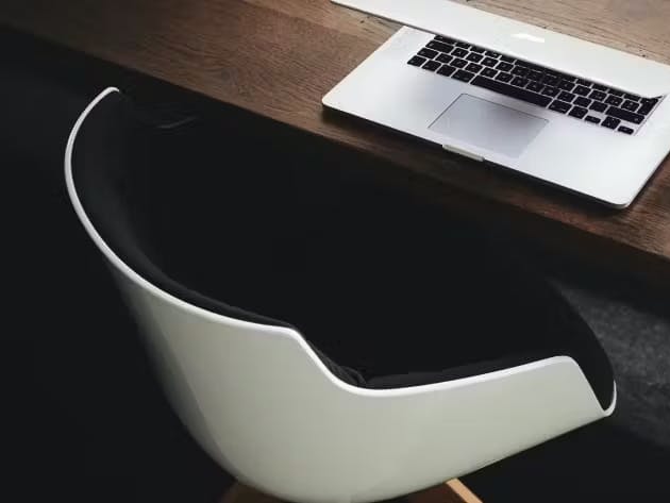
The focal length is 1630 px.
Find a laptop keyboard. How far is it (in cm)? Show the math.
Position in the image: (536, 84)
Opposite edges: (419, 50), (647, 118)
Size in the image = √((647 − 419)² + (118 − 50)²) = 238 px
Physical size ≈ 25.9 cm
Depth = focal length × physical size / size in the image = 1630 × 25.9 / 238 = 177.4 cm
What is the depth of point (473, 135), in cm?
172.3
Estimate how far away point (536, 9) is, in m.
1.929
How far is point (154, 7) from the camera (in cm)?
191.9
